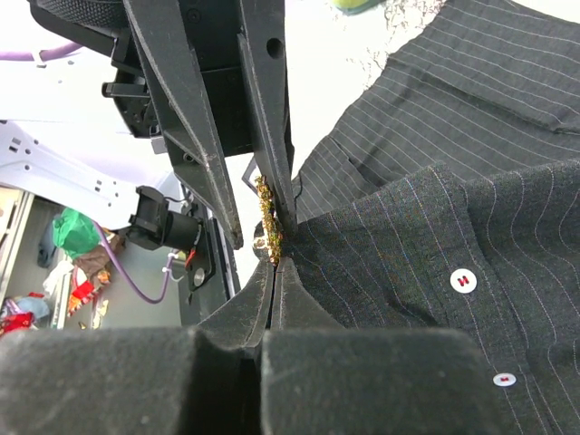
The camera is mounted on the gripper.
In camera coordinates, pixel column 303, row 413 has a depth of 1 in.
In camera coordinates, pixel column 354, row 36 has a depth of 19 in.
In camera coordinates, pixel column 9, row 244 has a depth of 83 in.
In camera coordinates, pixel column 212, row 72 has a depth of 7 in.
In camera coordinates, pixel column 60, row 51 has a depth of 11 in.
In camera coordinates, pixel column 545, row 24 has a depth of 12 in.
